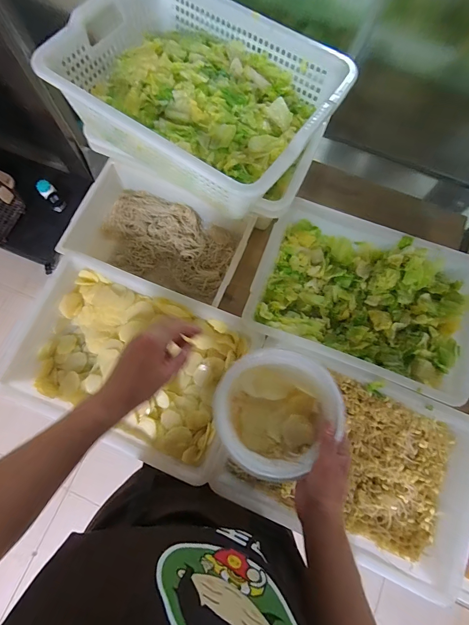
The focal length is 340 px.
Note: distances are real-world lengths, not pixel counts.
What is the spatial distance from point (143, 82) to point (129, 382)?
0.49 meters

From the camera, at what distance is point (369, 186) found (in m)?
0.80

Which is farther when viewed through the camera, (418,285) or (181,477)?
(418,285)

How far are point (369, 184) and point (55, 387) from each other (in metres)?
0.81

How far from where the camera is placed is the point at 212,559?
11.21 inches

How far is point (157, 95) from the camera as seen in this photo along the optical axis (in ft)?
1.81

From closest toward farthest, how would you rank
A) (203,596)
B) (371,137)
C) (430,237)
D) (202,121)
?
(203,596), (202,121), (430,237), (371,137)

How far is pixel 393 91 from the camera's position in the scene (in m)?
0.93

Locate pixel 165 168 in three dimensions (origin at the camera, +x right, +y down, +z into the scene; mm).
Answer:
(-115, -239, 559)

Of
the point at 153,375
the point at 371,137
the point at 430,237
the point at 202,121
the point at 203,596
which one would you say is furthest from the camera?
the point at 371,137

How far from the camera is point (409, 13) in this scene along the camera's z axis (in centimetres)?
85.5

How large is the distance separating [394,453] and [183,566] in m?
0.50

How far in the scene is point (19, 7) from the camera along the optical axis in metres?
1.05

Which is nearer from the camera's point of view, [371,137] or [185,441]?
[185,441]

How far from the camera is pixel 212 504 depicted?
0.52 metres

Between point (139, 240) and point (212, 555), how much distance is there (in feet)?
2.02

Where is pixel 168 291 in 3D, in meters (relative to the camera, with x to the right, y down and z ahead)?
(-0.123, -0.039, 0.626)

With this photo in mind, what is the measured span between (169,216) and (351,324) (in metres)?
0.45

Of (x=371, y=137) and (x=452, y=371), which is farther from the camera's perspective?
(x=371, y=137)

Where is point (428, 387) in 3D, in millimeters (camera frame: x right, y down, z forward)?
(340, 132, 605)

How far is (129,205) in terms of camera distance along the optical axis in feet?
2.50

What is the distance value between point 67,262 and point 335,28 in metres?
0.75

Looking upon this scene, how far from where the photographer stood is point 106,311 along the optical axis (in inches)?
25.83
